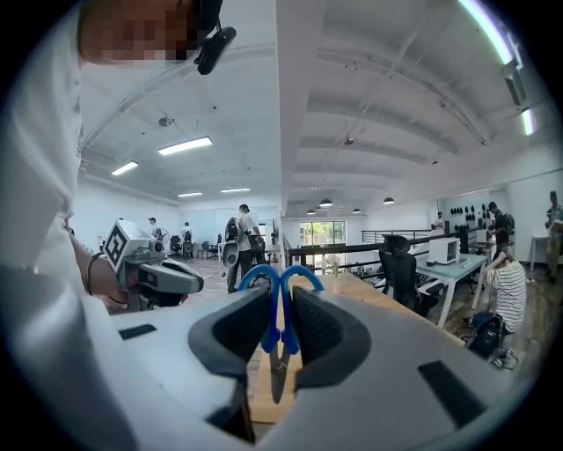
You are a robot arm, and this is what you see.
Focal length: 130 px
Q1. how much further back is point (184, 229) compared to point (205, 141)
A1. approx. 2.91 meters

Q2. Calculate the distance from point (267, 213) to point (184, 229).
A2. approx. 3.67 meters

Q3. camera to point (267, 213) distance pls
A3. approx. 5.88 meters

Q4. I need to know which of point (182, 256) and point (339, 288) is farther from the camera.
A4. point (182, 256)

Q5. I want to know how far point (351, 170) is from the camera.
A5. approx. 4.90 meters

